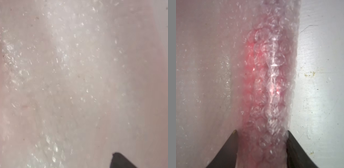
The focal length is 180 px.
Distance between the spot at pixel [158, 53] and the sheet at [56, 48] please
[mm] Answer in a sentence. The distance from the spot at pixel [158, 53] to the sheet at [56, 48] is 117 mm.
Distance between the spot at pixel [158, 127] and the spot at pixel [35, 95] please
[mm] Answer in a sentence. The distance from the spot at pixel [158, 127] to the spot at pixel [35, 95] is 143 mm.
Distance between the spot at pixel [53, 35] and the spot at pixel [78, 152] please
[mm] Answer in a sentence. The distance from the spot at pixel [53, 35] to the spot at pixel [78, 152] is 125 mm.
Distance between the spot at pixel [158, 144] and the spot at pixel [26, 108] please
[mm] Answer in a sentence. The distance from the spot at pixel [158, 144] to the spot at pixel [26, 108] is 154 mm.
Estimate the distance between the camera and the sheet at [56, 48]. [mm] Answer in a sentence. The distance from the camera to the sheet at [56, 48] is 193 mm.
